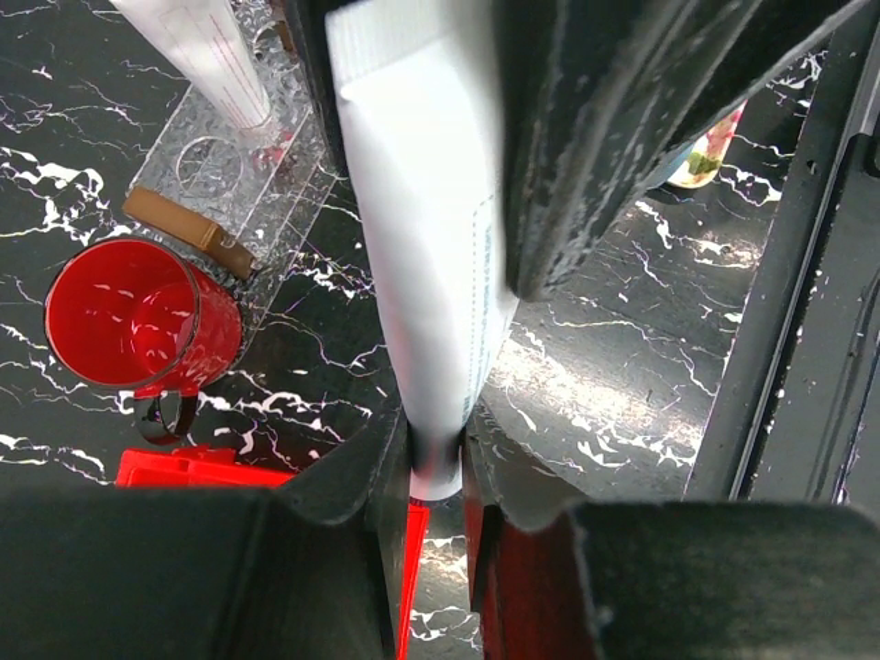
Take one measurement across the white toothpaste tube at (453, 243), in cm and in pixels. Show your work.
Physical size ~ 1.9 cm
Endpoints: (369, 254), (501, 238)
Size in the image = sqrt((501 - 369)**2 + (254 - 238)**2) = 133 px
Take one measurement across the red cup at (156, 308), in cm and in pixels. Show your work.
Physical size ~ 8.4 cm
Endpoints: (97, 385), (191, 265)
Size in the image = sqrt((191 - 97)**2 + (385 - 265)**2) = 152 px
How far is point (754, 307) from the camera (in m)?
0.406
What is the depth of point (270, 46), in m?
0.344
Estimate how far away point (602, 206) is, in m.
0.073
